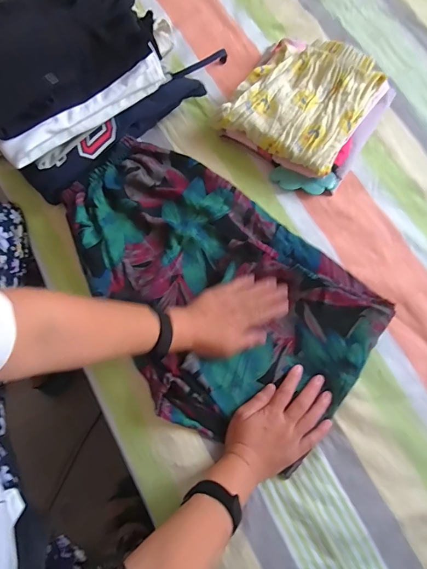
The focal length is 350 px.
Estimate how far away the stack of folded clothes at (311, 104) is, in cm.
59.9
